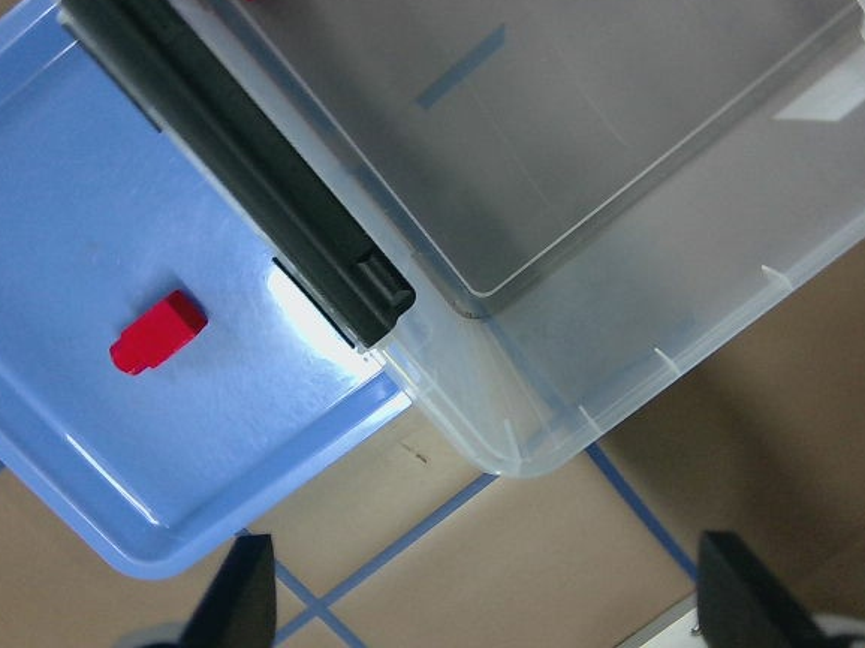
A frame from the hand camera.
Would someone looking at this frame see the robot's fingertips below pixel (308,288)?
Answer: Yes.
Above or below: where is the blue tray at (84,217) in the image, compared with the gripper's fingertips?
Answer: Above.
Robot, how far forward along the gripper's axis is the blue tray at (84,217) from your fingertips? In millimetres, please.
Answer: 296 mm.
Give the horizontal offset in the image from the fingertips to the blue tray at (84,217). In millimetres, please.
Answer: 240 mm to the left.
